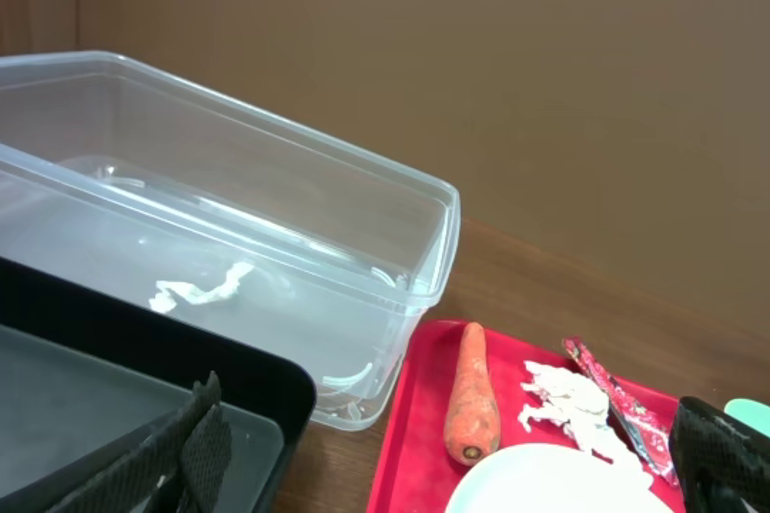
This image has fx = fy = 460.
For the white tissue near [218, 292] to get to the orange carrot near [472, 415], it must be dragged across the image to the right.
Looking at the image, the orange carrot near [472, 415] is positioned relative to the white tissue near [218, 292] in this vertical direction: down.
